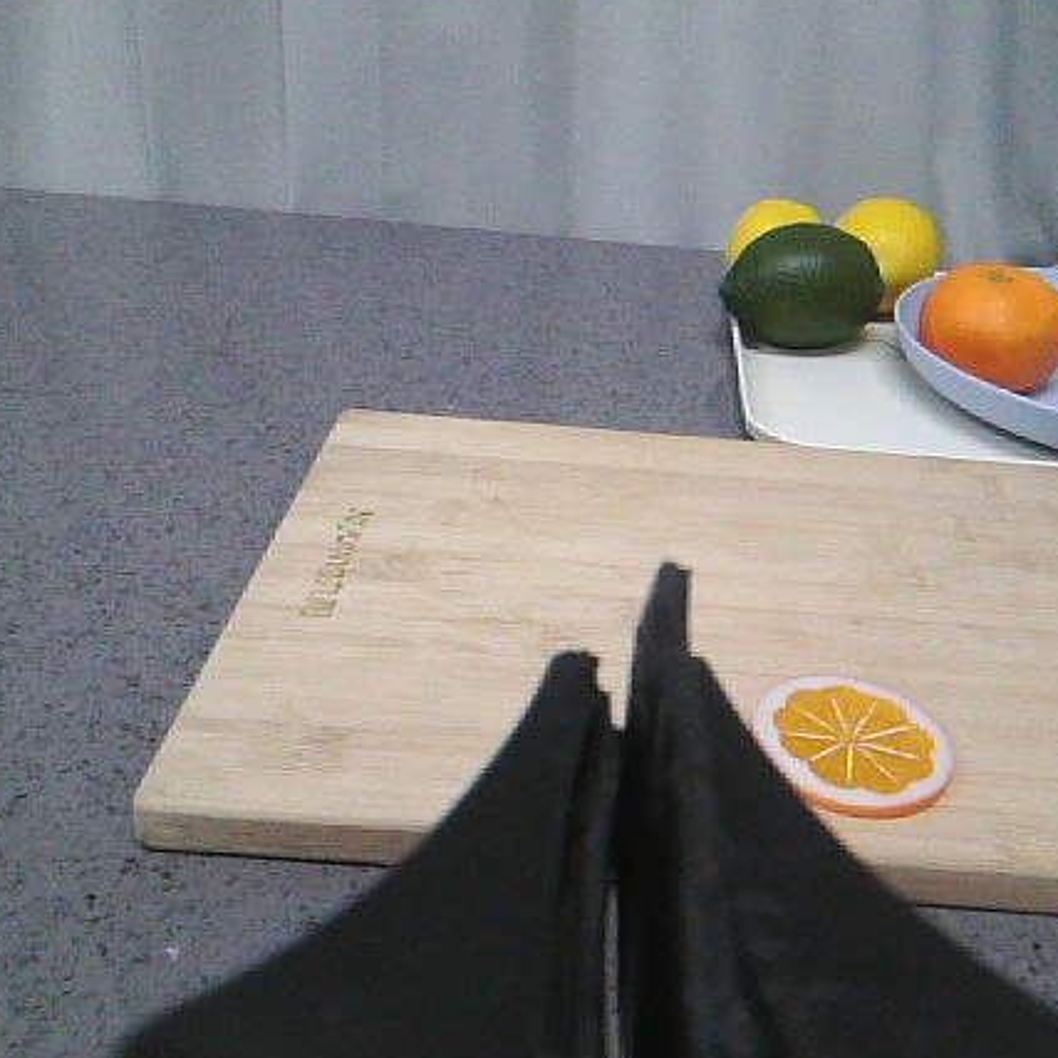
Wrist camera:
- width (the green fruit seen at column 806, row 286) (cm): 8.6
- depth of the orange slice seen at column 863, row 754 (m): 0.351
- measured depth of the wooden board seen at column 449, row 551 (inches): 17.1
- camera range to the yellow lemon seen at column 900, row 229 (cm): 70.5
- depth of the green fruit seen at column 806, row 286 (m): 0.638
